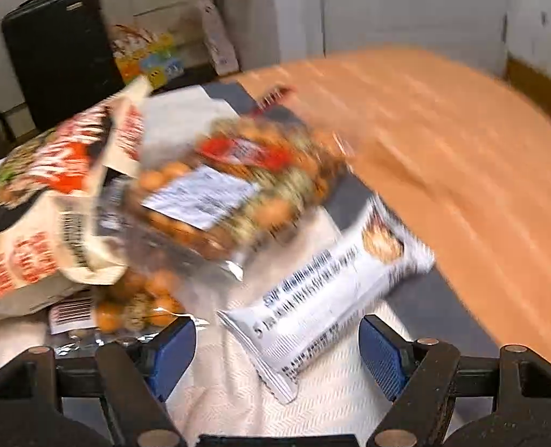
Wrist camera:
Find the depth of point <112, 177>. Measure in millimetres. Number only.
219

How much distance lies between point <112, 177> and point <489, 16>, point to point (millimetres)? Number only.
1549

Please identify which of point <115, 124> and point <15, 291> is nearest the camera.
point <15, 291>

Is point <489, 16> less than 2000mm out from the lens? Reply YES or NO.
YES

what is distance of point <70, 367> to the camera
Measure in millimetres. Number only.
81

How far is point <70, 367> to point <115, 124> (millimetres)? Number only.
189

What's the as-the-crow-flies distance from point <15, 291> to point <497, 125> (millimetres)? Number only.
355

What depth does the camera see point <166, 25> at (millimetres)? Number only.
1479

